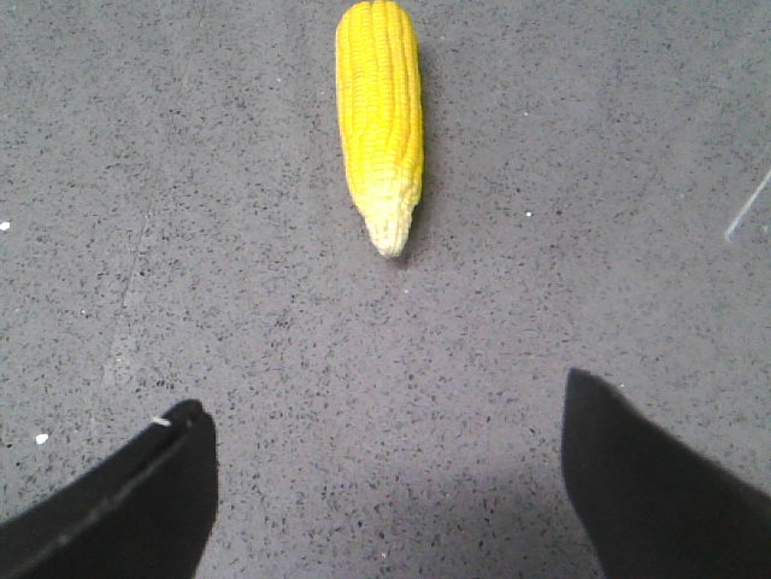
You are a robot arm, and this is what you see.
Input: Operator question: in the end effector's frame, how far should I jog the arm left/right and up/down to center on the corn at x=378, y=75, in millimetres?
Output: Left 7 mm and up 59 mm
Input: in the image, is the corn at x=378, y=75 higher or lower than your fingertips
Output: Higher
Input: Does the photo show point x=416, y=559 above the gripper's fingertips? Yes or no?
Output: No
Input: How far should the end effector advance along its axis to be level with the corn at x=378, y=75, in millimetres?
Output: 257 mm
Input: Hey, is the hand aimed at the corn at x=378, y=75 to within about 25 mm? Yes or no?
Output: No
